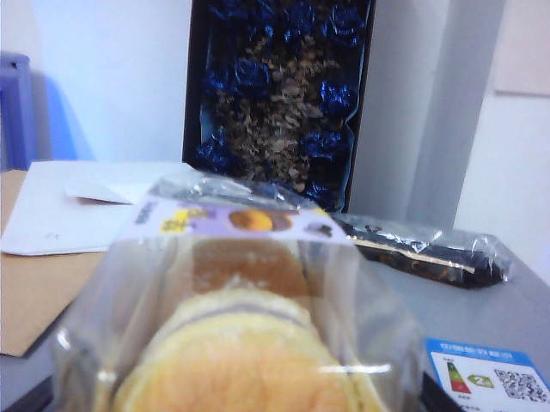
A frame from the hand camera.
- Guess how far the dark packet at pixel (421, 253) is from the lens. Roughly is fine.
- 237 mm
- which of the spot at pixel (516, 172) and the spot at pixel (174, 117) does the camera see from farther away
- the spot at pixel (174, 117)
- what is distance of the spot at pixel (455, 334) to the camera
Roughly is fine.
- 183 mm
